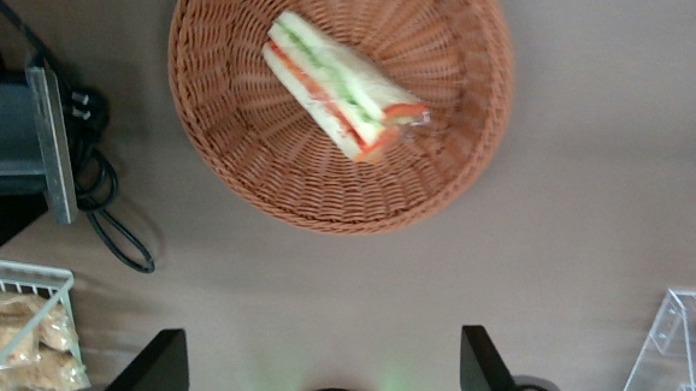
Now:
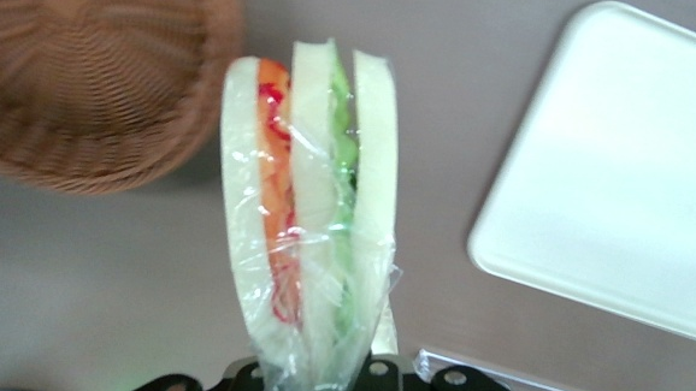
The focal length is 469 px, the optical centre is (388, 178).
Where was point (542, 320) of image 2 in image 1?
out of view
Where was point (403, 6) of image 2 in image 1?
out of view
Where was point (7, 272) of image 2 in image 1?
[307, 302]
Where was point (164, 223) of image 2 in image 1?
[431, 235]
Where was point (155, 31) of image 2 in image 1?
[418, 81]
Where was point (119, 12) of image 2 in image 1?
[386, 74]
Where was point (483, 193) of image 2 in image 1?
out of view
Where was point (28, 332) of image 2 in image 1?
[328, 344]
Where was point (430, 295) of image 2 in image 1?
[675, 243]
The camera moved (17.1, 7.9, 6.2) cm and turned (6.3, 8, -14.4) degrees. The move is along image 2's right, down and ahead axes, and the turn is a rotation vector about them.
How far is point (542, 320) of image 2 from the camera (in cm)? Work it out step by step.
In image 1: out of view, so can't triangulate
Depth ≈ 49.4 cm
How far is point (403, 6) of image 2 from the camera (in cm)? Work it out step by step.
In image 1: out of view, so can't triangulate
Depth ≈ 38.2 cm
